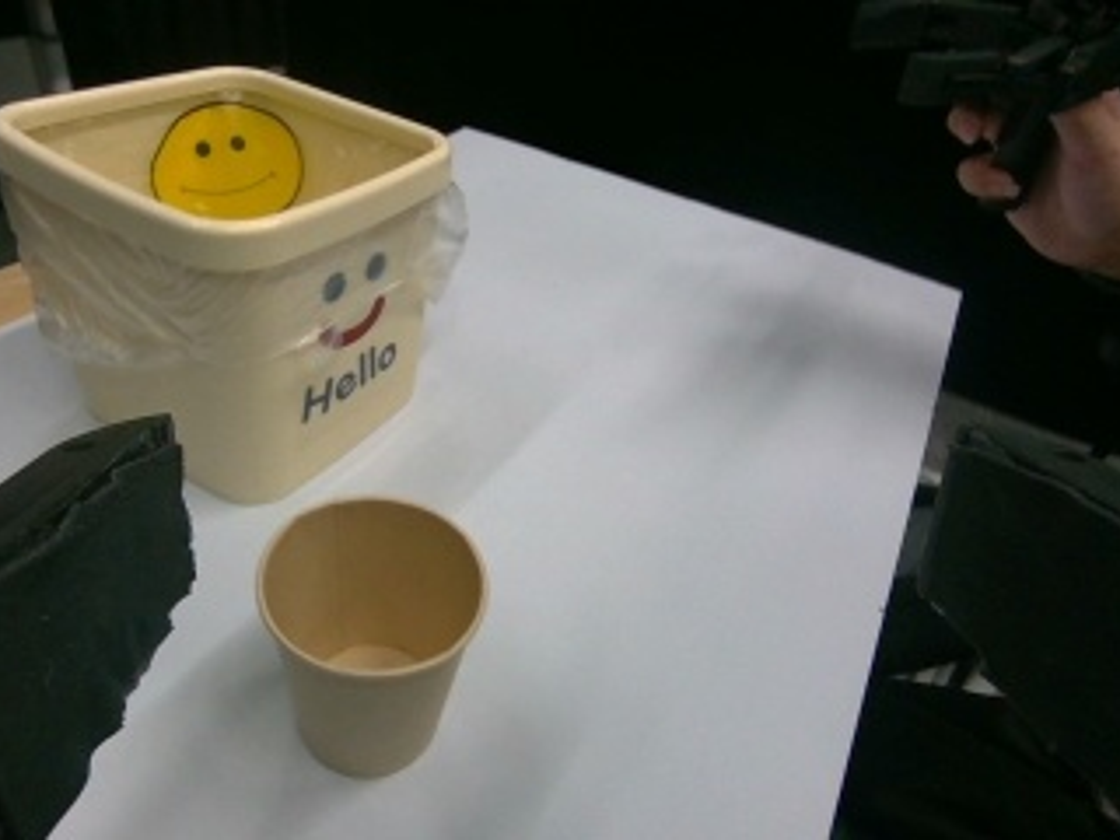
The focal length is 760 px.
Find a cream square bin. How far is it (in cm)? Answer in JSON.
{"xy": [197, 320], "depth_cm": 30.1}
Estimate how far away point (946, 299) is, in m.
0.633
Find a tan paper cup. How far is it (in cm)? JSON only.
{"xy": [372, 579], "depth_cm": 29.1}
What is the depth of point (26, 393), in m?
0.418
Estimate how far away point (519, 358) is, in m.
0.494
